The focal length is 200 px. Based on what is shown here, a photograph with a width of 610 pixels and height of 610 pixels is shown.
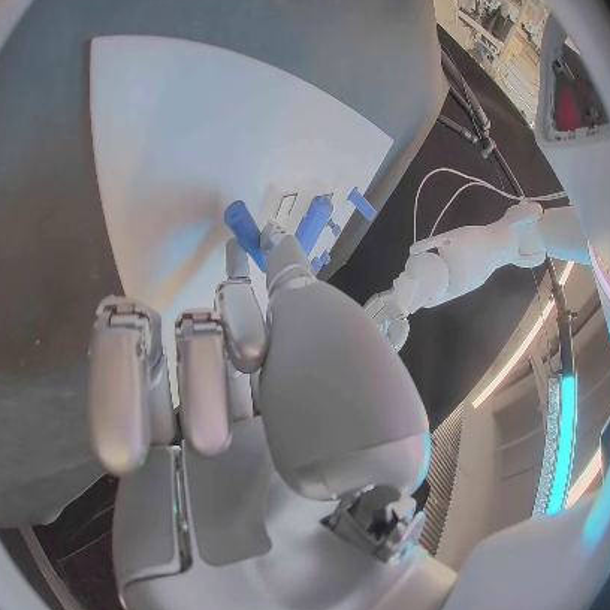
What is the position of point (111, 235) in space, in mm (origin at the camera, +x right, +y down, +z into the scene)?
(-88, -25, 63)

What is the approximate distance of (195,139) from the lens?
0.072 meters

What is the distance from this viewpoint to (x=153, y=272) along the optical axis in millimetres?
99

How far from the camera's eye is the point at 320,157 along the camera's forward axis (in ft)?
0.535

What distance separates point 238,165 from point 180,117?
0.150ft

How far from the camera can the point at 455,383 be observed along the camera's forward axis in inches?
36.96

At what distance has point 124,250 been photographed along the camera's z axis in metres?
0.074

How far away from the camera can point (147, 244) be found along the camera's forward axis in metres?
0.085

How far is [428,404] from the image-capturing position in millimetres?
1023

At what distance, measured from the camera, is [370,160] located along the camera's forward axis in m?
0.261

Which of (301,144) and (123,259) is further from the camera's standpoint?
(301,144)

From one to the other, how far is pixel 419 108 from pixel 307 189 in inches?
12.75

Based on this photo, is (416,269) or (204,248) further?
(416,269)

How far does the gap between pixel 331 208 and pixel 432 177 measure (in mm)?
627

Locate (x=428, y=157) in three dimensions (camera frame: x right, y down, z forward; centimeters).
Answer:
(42.6, -38.8, 54.4)

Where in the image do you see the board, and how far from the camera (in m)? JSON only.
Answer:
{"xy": [174, 132], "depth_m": 0.061}

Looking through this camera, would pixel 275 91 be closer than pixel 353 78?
Yes

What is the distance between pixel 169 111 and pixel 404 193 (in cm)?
73.7
